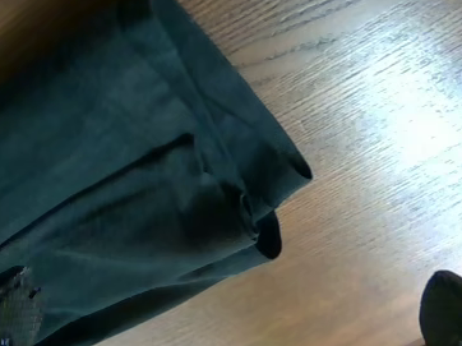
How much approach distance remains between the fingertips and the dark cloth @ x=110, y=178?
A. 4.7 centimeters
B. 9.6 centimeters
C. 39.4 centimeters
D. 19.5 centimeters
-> B.
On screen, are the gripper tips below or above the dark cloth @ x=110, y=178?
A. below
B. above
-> A.
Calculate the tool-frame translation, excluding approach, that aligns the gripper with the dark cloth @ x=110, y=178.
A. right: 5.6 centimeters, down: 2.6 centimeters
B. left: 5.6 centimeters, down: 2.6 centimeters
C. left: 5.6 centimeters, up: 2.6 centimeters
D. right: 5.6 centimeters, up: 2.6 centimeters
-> B.
